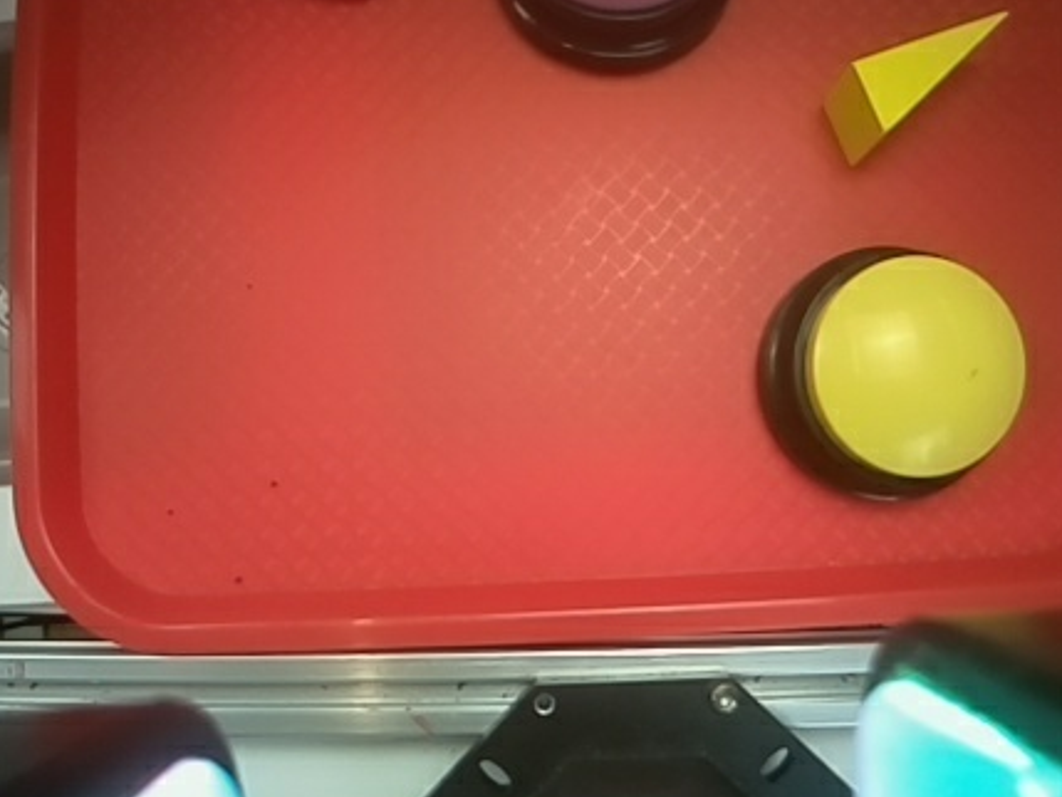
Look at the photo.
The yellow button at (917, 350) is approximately 7.0 cm in width.
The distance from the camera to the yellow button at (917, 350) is 25.5 cm.
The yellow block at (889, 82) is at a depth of 26.6 cm.
